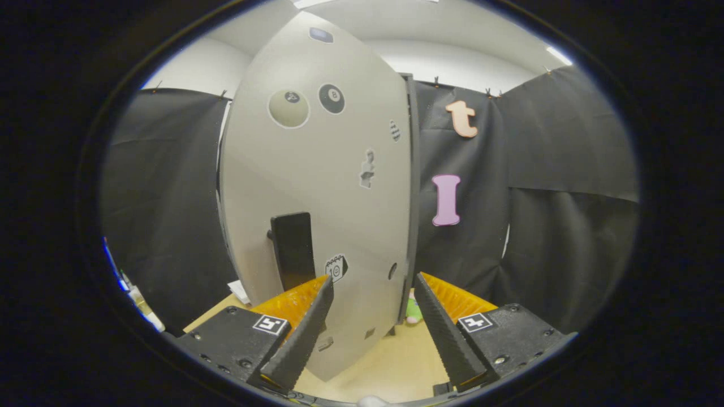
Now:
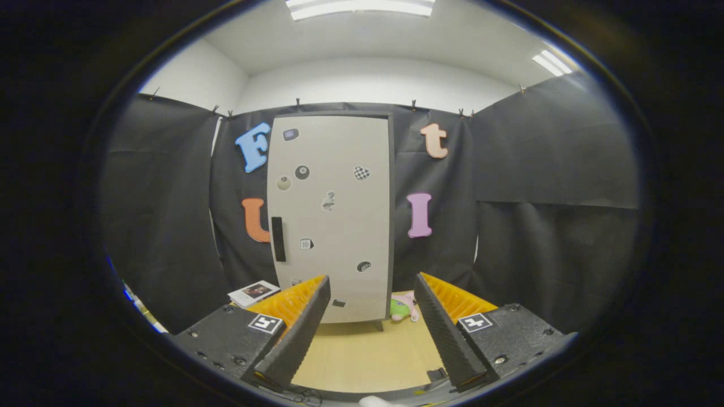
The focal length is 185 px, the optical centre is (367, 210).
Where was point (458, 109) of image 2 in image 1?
[485, 88]
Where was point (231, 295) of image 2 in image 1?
[231, 285]
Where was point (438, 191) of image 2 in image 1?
[467, 174]
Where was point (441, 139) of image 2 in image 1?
[469, 117]
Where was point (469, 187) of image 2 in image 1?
[501, 171]
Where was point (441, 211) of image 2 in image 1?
[470, 196]
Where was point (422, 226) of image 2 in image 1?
[449, 213]
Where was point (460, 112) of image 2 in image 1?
[487, 91]
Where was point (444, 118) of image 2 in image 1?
[470, 97]
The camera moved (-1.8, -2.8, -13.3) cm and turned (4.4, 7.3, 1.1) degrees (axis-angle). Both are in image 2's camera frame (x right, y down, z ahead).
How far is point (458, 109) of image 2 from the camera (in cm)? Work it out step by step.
Same point in image 1: (485, 88)
Lens distortion: too large to triangulate
Depth: about 117.6 cm
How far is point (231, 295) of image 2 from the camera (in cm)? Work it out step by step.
Same point in image 1: (231, 285)
Lens distortion: too large to triangulate
Depth: about 63.3 cm
